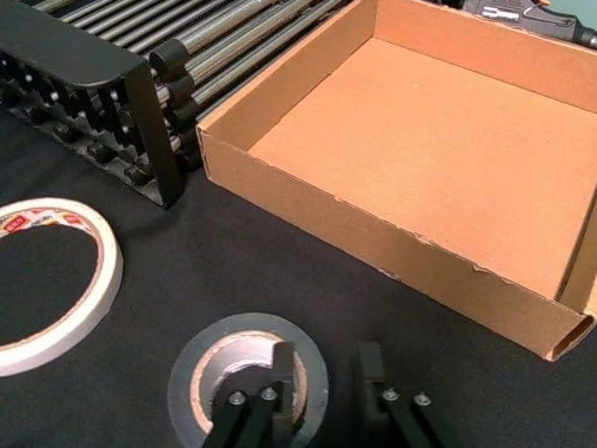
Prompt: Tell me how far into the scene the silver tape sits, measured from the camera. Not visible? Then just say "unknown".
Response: About 18.6 centimeters.

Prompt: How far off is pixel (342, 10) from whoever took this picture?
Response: About 32.1 centimeters.

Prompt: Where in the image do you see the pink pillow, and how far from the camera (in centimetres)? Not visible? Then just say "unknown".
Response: unknown

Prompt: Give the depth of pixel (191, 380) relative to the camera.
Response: About 18.7 centimeters.

